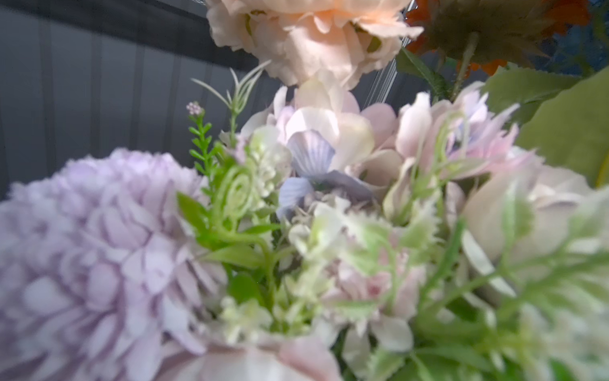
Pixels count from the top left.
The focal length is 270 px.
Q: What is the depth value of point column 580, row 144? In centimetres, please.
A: 12.8
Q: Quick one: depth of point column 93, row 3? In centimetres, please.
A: 33.1
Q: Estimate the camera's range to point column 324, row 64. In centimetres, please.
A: 11.1
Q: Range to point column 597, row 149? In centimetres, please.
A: 12.7
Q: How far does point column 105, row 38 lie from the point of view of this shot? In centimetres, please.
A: 35.6
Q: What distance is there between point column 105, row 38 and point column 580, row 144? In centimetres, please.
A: 49.9
